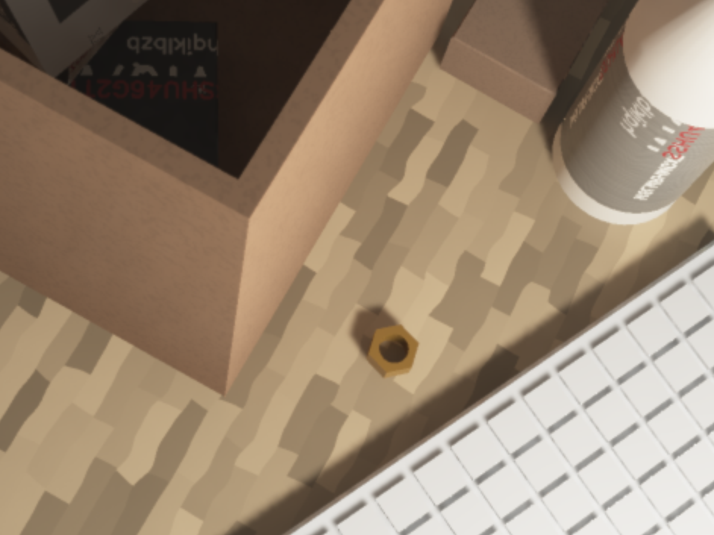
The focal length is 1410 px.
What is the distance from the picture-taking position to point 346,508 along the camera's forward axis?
0.569m

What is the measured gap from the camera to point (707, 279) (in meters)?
0.615

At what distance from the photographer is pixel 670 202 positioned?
62.1cm

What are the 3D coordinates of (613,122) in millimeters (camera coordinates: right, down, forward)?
(103, -59, 565)

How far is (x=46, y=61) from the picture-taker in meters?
0.468

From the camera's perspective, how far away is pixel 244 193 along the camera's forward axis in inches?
15.17

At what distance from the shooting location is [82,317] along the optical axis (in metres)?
0.594

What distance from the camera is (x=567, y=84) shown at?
656 mm

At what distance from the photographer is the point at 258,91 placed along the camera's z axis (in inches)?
24.90

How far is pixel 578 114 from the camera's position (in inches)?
23.64
